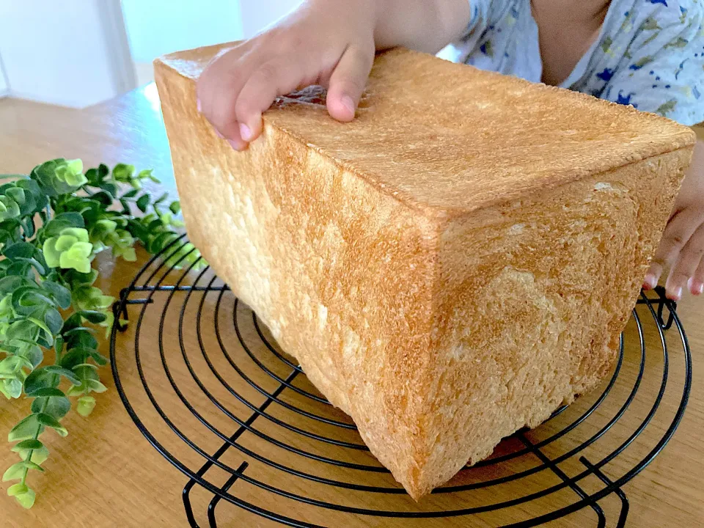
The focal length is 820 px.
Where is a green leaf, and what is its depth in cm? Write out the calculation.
Location: (62, 224)
Endpoints: (42, 232), (82, 216)
Apparent span = √((82 - 42)² + (232 - 216)²) = 43 px
Physical span ≈ 2.4 cm
Distance = focal length × physical span / apparent span = 820 × 2.4 / 43 = 45.8 cm
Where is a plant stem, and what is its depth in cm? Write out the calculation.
Location: (36, 438)
Endpoints: (22, 482), (48, 396)
Apparent span = √((48 - 22)² + (482 - 396)²) = 90 px
Physical span ≈ 4.3 cm
Distance = focal length × physical span / apparent span = 820 × 4.3 / 90 = 39.2 cm
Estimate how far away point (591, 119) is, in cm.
35.4
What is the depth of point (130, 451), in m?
0.405
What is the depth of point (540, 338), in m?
0.353
